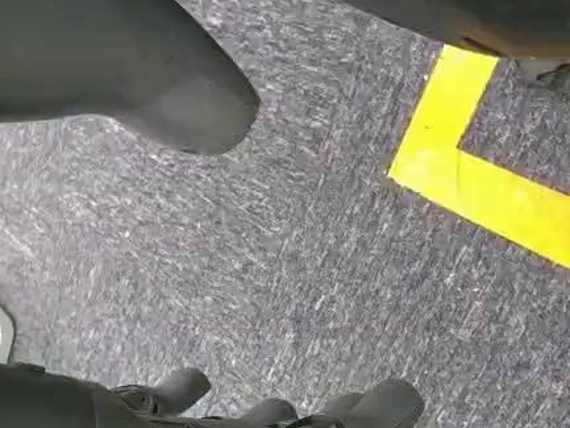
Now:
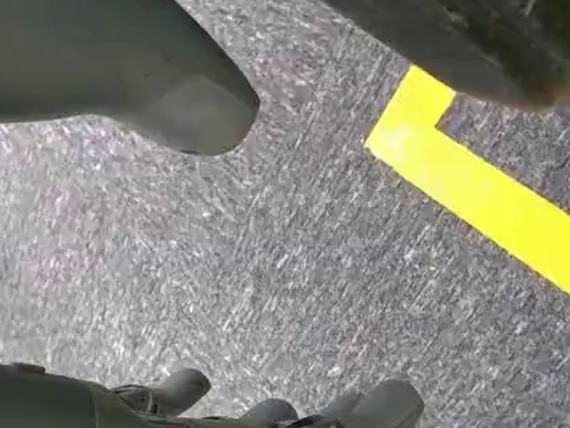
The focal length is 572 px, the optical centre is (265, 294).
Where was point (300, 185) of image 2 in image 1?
[328, 224]
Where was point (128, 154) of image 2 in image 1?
[155, 218]
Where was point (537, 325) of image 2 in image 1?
out of view
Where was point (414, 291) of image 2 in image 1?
[459, 315]
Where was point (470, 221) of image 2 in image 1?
[508, 236]
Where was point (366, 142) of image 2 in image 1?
[389, 173]
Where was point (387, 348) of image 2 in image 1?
[440, 378]
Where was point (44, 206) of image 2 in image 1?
[78, 279]
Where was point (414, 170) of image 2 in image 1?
[441, 193]
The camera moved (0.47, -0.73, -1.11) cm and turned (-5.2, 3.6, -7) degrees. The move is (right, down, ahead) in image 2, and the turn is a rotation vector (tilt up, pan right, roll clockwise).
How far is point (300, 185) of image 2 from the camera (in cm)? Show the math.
Same point in image 1: (328, 224)
Lens distortion: small
With the camera's turn undone = (328, 224) rotated by (5.2, -3.6, 7) degrees = (304, 177)
Shift in y = 177 − 185 = -8 px, too small to triangulate
Depth by eye ≈ 70.3 cm
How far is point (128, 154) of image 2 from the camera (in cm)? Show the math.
Same point in image 1: (155, 218)
Lens distortion: small
With the camera's turn undone = (155, 218) rotated by (5.2, -3.6, 7) degrees = (129, 147)
Shift in y = 147 − 154 = -7 px, too small to triangulate
Depth by eye ≈ 85.6 cm
